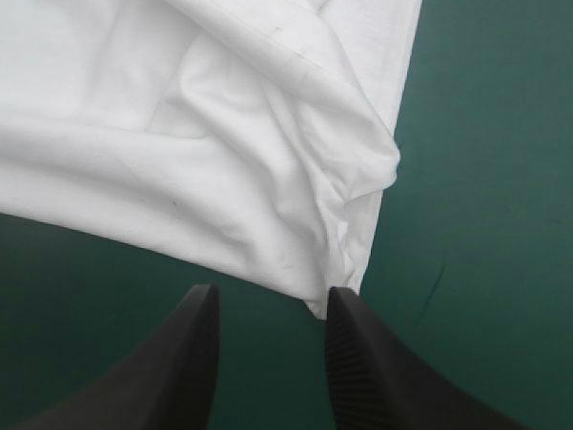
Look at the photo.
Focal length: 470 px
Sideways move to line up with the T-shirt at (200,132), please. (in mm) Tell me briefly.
Something like 37 mm to the left.

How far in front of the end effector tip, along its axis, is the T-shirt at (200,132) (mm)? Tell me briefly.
Around 141 mm forward.

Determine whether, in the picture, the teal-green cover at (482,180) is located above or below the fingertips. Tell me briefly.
The teal-green cover at (482,180) appears above the fingertips in the picture.

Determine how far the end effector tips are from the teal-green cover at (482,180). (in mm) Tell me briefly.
roughly 166 mm

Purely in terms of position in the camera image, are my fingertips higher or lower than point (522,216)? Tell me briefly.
The fingertips are lower in the camera image.

